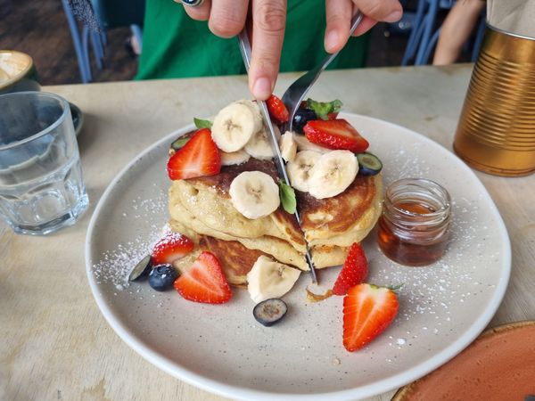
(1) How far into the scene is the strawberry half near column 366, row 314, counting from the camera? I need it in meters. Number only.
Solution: 0.375
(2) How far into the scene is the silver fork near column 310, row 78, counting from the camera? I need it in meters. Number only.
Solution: 0.427
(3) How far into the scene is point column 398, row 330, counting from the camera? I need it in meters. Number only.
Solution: 0.378
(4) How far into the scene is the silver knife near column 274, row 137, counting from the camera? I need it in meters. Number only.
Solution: 0.419
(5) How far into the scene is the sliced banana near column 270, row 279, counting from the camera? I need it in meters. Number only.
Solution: 0.404
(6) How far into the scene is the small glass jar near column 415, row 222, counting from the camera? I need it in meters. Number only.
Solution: 0.409
